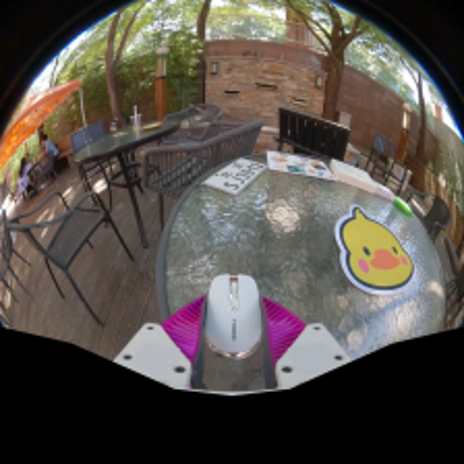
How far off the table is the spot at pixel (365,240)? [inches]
0.0 inches

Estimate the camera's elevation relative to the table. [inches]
8.0 inches

